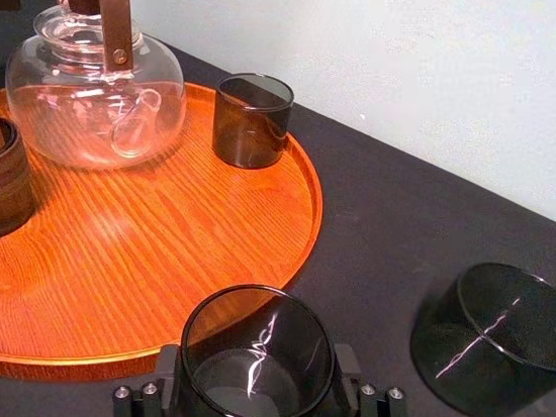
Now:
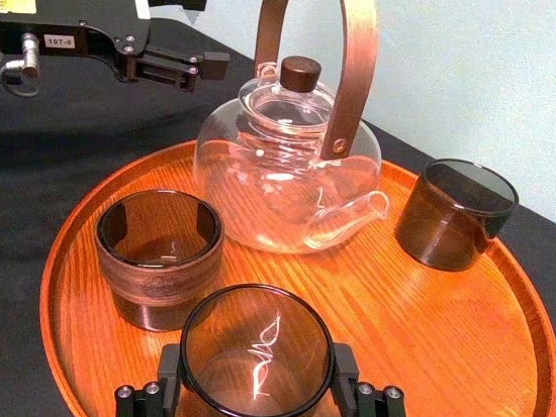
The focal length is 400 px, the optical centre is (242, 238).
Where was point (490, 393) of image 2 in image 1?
[271, 248]
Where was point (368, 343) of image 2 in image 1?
[175, 228]
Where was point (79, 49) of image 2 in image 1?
out of view
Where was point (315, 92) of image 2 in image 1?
hidden
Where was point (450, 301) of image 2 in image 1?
[251, 190]
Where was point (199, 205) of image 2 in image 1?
[0, 123]
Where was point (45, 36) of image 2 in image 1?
out of view
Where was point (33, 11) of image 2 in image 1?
out of view
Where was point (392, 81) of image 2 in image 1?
[218, 19]
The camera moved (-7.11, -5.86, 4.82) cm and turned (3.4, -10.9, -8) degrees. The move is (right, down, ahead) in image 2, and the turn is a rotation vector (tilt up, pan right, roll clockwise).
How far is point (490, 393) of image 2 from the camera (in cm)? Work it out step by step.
In image 1: (271, 248)
Lens distortion: small
Without the rotation = (271, 248) rotated by (-3.4, 10.9, 8) degrees = (346, 282)
Parallax in x = 346 - 490 = -144 px
Pixels from centre = 346 - 242 = 104 px
Depth = (focal length * move right - pixels from centre * move ahead) / parallax = (400 * (-7.11) - 104 * 4.82) / (-144) = (-2844 - 501.28) / (-144) = -3345.28 / (-144) = 23.2 cm
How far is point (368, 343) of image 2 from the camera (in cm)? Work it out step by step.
In image 1: (175, 228)
Lens distortion: small
Without the rotation = (175, 228) rotated by (-3.4, 10.9, 8) degrees = (252, 248)
Parallax in x = 252 - 368 = -116 px
Pixels from centre = 252 - 242 = 10 px
Depth = (focal length * move right - pixels from centre * move ahead) / parallax = (400 * (-7.11) - 10 * 4.82) / (-116) = (-2844 - 48.2) / (-116) = -2892.2 / (-116) = 24.9 cm
